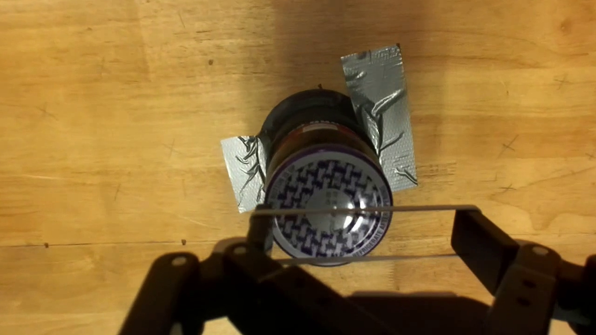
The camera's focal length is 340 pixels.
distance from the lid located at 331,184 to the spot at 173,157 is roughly 18.6 centimetres
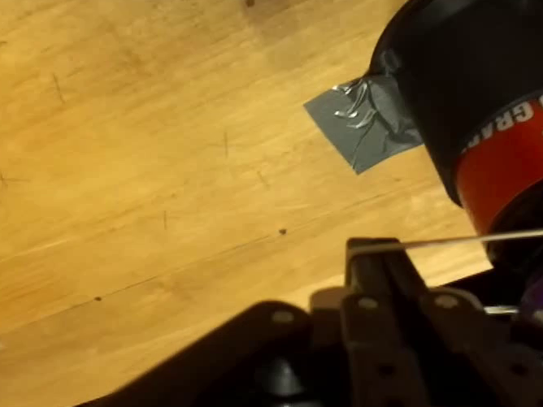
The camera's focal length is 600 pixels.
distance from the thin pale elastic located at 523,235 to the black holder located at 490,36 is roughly 8.8 centimetres
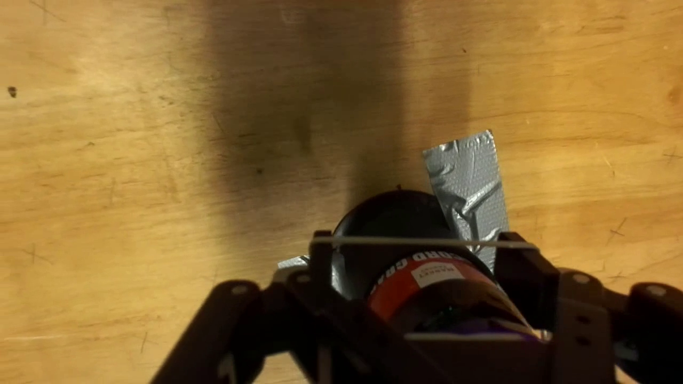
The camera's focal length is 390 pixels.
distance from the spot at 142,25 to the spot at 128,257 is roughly 14.3 centimetres
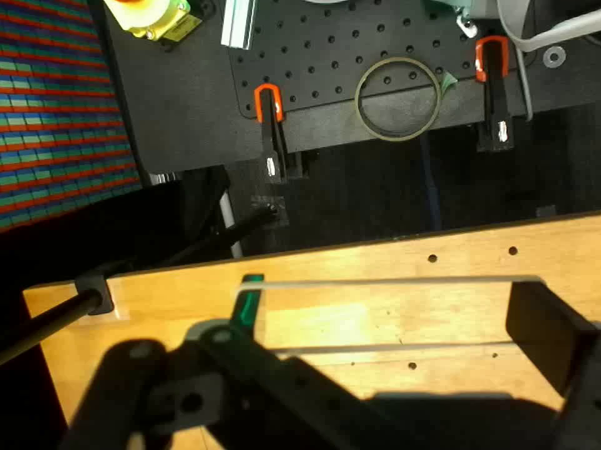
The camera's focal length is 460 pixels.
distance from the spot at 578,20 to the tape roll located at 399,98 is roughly 18.2 centimetres
